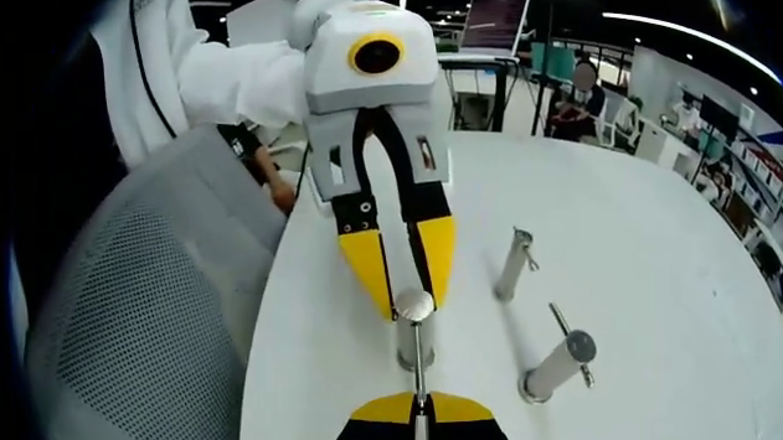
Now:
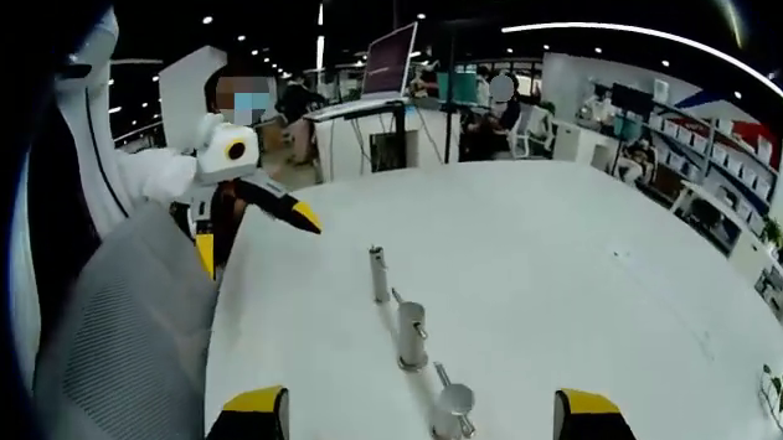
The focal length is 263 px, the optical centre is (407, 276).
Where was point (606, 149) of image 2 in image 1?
[687, 160]
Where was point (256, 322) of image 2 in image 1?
[330, 295]
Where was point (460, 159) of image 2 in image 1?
[546, 135]
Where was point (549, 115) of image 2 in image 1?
[636, 111]
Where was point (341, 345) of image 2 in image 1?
[450, 350]
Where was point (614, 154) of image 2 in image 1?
[695, 168]
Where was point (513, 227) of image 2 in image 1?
[631, 232]
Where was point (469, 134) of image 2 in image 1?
[556, 111]
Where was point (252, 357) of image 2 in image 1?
[321, 345]
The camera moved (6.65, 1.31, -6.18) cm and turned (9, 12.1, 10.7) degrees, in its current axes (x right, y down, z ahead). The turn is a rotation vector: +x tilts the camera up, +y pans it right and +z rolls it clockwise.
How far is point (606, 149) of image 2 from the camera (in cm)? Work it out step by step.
In image 1: (687, 160)
Lens distortion: too large to triangulate
Depth ~ 247.6 cm
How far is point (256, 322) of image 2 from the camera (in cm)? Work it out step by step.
In image 1: (330, 295)
Lens distortion: too large to triangulate
Depth ~ 25.6 cm
